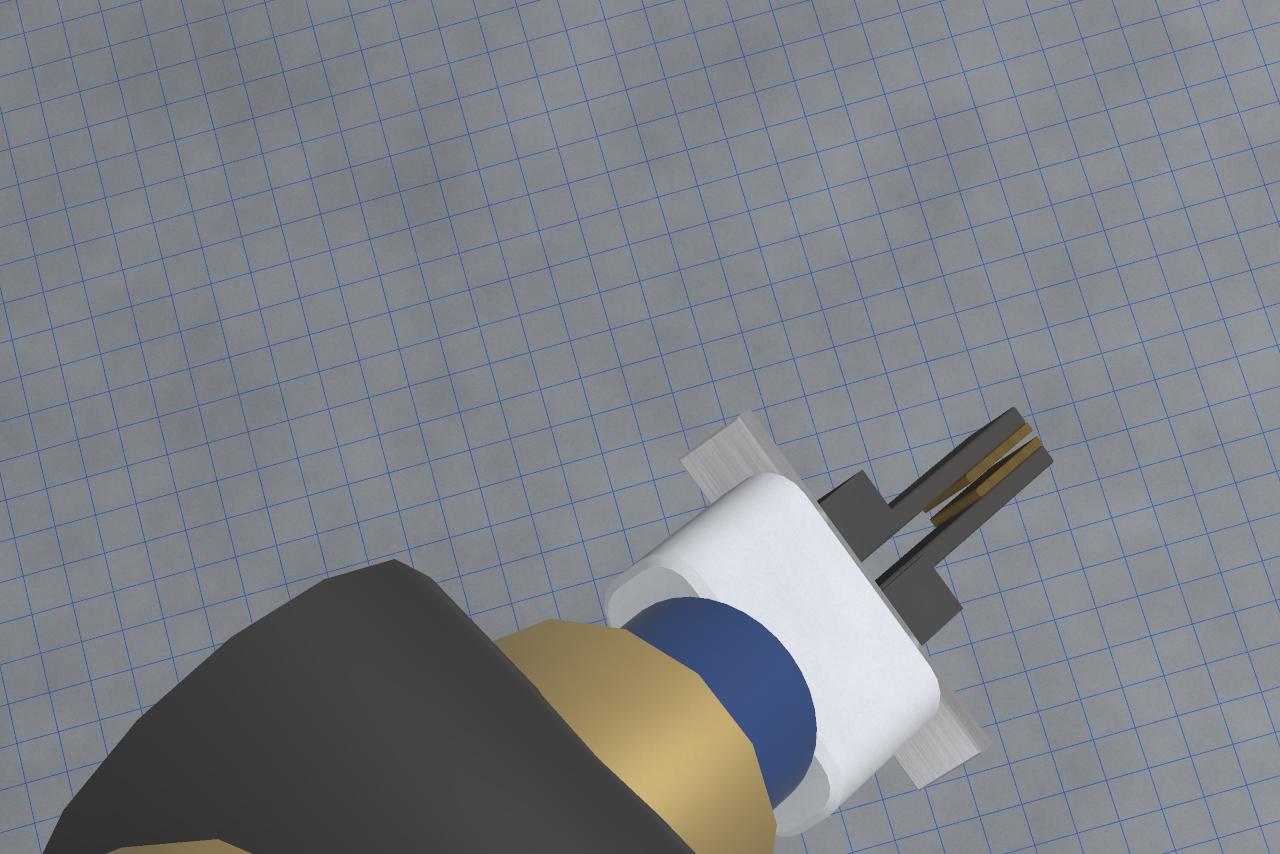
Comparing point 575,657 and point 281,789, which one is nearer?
point 281,789

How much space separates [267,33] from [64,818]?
0.726 metres

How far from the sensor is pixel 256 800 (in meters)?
0.733

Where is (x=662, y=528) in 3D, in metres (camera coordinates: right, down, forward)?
(0.007, 0.033, 1.365)

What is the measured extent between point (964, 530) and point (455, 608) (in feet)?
0.619

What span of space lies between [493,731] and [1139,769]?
606mm

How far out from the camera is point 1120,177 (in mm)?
1395

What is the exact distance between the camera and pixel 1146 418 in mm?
1364

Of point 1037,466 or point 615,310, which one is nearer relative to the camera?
point 1037,466

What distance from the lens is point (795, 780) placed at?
2.794 ft

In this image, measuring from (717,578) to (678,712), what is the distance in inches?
2.82

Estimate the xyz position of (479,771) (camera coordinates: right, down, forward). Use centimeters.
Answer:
(-2.9, 6.2, 73.9)

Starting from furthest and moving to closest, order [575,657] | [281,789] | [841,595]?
[841,595], [575,657], [281,789]

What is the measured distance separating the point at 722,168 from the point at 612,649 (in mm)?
621

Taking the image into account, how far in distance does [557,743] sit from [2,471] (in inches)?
26.25

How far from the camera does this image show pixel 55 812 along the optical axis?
1348 millimetres

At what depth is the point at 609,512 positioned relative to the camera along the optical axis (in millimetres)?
1368

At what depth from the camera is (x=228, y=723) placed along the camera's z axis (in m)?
0.739

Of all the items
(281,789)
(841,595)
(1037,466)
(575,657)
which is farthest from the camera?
(1037,466)

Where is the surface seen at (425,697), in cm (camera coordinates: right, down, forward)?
(-3.9, 4.9, 74.6)

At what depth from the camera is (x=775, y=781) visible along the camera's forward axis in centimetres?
83.9

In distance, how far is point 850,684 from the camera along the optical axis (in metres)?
0.875
